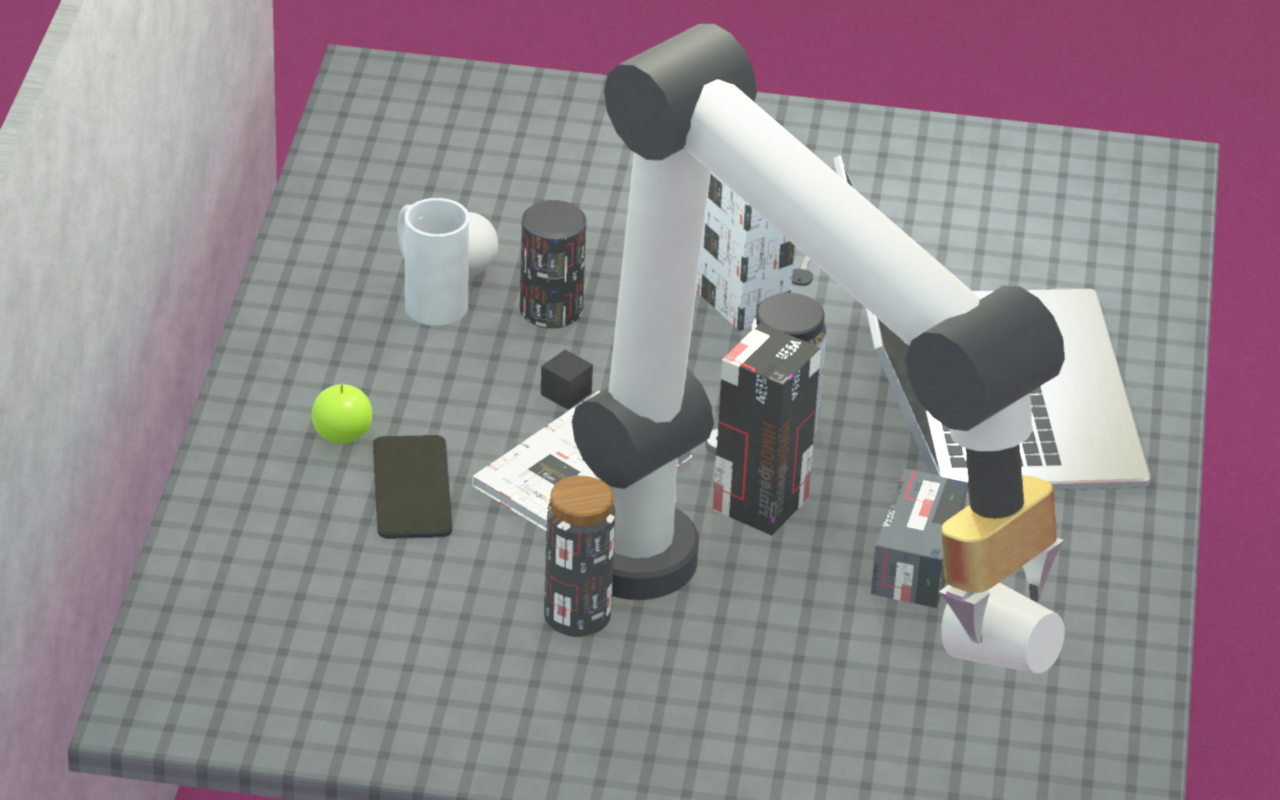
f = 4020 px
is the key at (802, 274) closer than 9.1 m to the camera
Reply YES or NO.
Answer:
YES
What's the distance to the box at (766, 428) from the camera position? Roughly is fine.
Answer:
3.8 m
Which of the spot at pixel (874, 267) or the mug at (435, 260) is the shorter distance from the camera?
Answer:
the spot at pixel (874, 267)
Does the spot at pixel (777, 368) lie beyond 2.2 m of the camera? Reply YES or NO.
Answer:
YES
